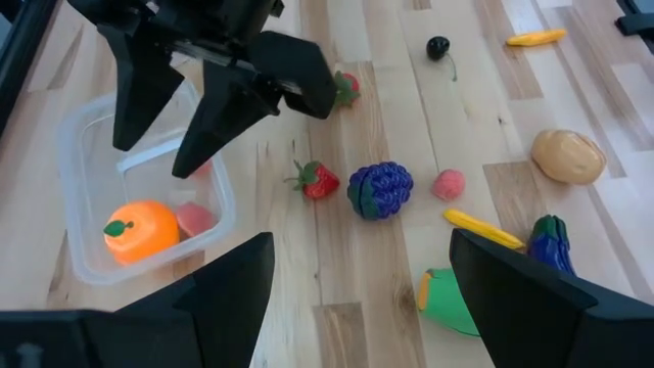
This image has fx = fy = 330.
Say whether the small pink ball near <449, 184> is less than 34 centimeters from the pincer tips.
Yes

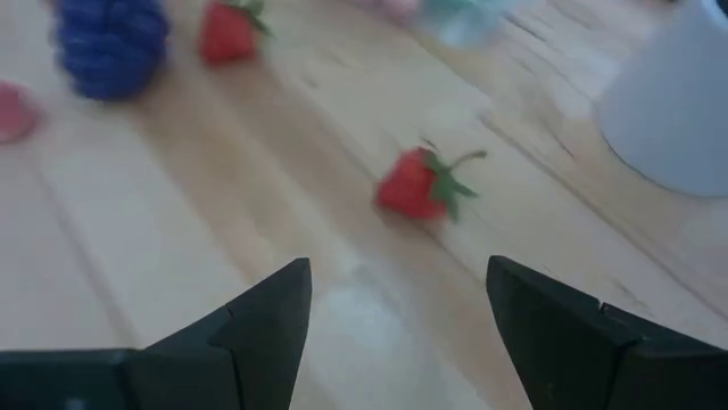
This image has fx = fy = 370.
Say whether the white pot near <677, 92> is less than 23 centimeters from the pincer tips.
Yes

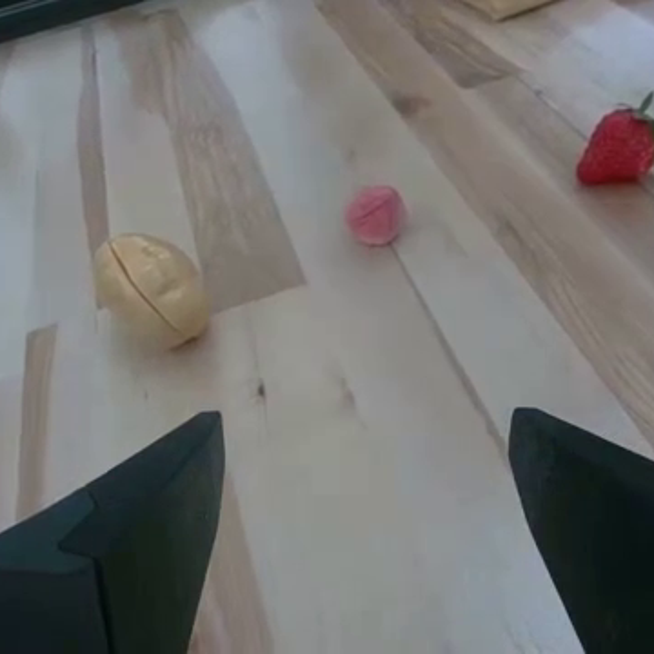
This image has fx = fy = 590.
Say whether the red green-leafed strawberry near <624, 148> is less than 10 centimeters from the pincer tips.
No

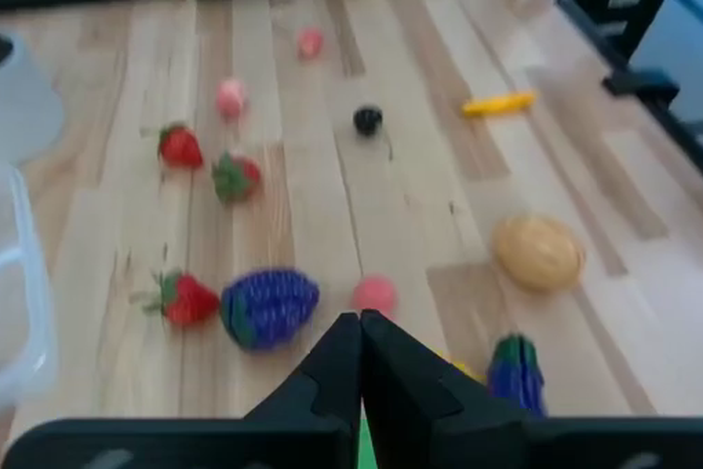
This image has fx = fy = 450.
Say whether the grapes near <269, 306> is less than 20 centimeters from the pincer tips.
Yes

